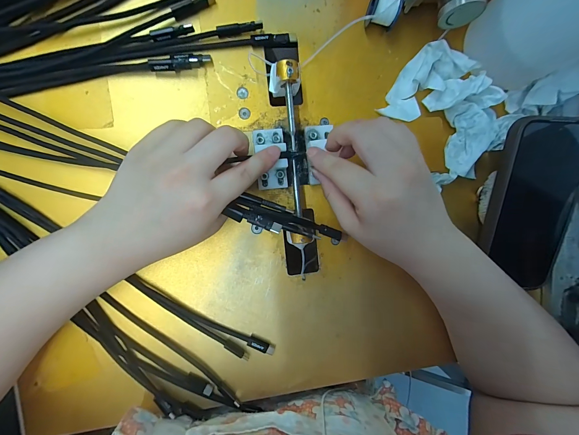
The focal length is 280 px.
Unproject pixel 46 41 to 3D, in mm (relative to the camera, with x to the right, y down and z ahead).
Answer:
(-198, -143, 226)

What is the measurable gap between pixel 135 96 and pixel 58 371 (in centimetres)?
24.3

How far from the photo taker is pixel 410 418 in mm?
231

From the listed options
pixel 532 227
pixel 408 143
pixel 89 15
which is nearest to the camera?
pixel 408 143

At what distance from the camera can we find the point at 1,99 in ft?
0.714

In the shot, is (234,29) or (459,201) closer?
(234,29)

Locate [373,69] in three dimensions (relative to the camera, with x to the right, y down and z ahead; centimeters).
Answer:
(7.9, -13.9, 26.2)

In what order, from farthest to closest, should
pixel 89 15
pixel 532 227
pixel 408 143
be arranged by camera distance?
pixel 532 227, pixel 89 15, pixel 408 143

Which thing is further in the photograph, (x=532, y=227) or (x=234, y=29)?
(x=532, y=227)

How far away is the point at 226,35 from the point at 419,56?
17.4 cm

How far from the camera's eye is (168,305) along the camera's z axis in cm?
24.7

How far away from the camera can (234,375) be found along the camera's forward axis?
0.833 ft

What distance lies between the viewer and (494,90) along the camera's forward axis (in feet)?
0.813

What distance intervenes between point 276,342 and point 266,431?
0.072 meters

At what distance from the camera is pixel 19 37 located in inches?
8.86

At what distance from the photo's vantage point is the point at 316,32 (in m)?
0.254

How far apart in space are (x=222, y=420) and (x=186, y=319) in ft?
0.284

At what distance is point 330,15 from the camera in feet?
0.835

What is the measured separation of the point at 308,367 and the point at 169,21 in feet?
1.093

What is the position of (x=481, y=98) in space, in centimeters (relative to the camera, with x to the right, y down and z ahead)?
(17.6, -10.9, 25.5)

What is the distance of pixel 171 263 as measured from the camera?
246mm

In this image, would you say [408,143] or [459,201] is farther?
[459,201]

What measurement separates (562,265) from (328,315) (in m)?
0.242
